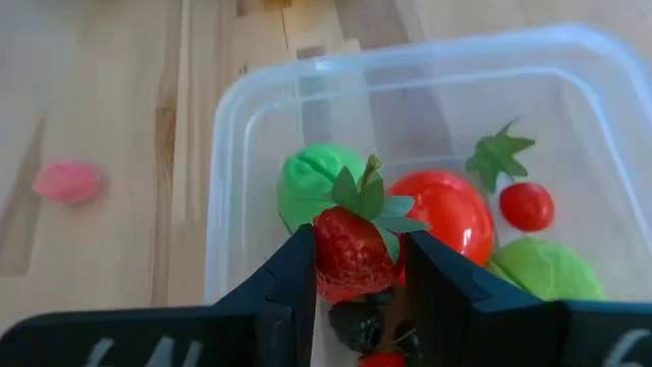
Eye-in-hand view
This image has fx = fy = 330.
Where along the depth axis is pixel (594,143), counting from the camera? 18.7 cm
Which is the more faraway one, pixel (430,114) or pixel (344,327)? Pixel (430,114)
What's the camera depth reading for pixel (394,43)? 22.3 cm
How far is pixel (578,147) from where the picture was taken? 18.7 cm
Let me know the depth of pixel (523,130). 19.4 cm
How far is pixel (394,43) to pixel (523,130)? 10.0 cm
What's the camera's distance to pixel (337,95)? 21.6 cm
I'm wondering how far pixel (430,114) is from pixel (578,147). 8.5 cm
